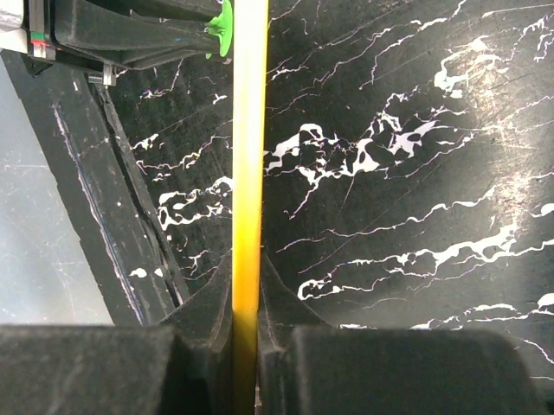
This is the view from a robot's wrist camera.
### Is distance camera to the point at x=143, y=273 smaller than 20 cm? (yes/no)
No.

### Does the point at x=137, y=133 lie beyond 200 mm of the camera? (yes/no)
Yes.

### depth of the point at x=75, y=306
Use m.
0.531 m.

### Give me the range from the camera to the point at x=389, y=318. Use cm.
34.7 cm.

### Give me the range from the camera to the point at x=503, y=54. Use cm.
26.9 cm.

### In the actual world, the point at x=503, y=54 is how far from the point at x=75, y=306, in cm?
58.1 cm.

